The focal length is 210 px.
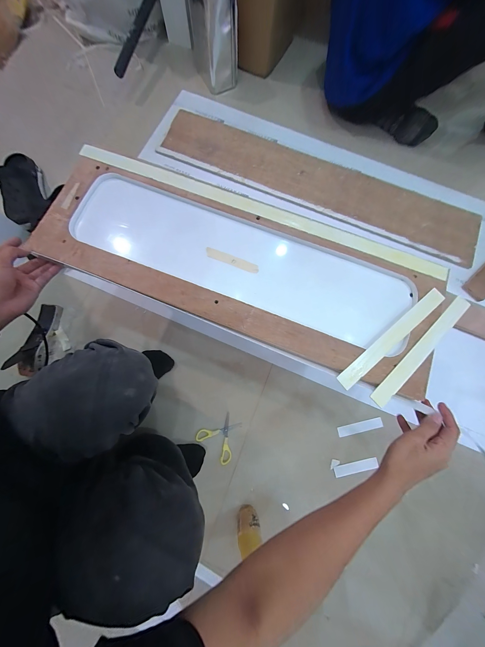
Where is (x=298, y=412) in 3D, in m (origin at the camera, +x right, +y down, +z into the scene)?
(0.157, 0.253, 0.594)

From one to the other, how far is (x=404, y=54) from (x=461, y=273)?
0.640 metres

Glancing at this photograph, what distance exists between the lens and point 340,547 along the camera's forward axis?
247mm

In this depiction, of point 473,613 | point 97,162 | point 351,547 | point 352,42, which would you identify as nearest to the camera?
point 351,547

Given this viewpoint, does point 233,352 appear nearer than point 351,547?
No

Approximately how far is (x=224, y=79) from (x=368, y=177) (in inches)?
24.95

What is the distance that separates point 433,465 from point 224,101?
4.009 ft

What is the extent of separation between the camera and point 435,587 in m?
0.515

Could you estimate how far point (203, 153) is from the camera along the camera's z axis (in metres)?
0.752

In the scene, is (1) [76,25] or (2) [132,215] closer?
(2) [132,215]

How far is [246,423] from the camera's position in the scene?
1.920 feet

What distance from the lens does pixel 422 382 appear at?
337mm

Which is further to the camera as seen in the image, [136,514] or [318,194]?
[318,194]

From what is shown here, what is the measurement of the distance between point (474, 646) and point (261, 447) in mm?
582

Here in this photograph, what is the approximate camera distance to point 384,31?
557 millimetres

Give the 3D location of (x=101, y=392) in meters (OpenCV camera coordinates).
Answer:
(-0.144, 0.070, 0.214)

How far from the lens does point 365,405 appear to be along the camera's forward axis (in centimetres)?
60.0

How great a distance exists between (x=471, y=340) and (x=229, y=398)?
739mm

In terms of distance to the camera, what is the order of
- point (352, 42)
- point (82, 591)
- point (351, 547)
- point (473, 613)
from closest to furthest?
point (82, 591), point (351, 547), point (473, 613), point (352, 42)

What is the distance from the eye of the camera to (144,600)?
0.179 metres

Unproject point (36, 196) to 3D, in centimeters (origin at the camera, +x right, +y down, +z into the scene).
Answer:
(-64.6, -39.6, 65.8)

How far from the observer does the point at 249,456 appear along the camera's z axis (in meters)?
0.576

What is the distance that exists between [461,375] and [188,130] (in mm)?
1194
